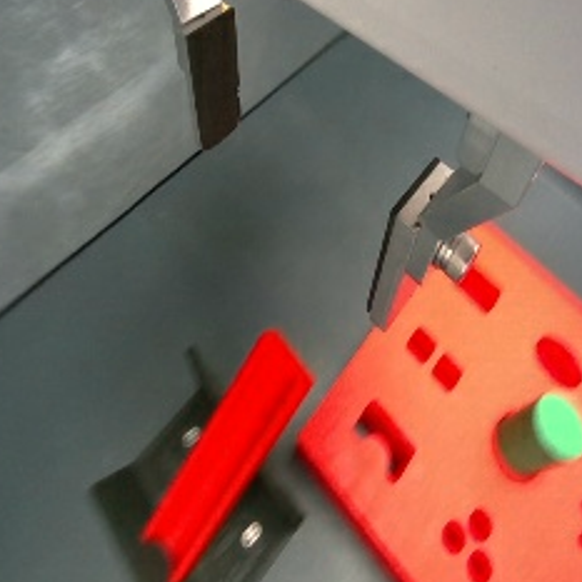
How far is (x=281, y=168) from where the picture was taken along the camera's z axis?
1.443ft

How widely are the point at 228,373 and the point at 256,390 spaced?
0.10m

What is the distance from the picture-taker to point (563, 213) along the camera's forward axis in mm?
438

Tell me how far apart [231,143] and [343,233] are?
15.4 centimetres

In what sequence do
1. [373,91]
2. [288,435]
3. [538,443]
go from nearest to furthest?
[538,443] → [288,435] → [373,91]

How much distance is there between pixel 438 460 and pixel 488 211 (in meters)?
0.23

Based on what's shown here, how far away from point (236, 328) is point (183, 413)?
0.08 m

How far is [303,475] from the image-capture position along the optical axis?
1.079 feet

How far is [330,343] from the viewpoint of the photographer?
1.218 feet

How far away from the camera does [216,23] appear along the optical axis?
13.1 centimetres

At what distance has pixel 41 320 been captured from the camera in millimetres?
361

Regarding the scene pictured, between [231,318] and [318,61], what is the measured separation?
0.29 m

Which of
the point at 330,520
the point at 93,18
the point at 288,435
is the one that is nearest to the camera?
the point at 330,520

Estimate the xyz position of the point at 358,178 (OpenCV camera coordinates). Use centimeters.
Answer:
(7.6, -9.5, 44.1)

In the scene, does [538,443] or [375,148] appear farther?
[375,148]

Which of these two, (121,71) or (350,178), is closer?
(121,71)

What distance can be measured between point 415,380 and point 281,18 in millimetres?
361

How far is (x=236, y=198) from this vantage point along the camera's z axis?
0.42 meters

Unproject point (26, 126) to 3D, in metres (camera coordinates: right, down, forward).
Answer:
(-0.248, -0.116, 0.349)

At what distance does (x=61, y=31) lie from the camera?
356 millimetres

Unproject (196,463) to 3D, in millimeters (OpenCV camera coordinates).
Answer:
(-66, 90, 270)

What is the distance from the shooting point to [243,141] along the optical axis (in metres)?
0.45

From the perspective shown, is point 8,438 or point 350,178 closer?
point 8,438
